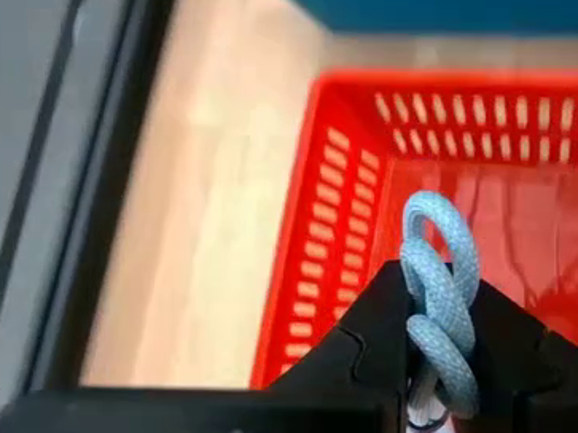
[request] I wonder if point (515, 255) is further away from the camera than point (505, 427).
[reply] Yes
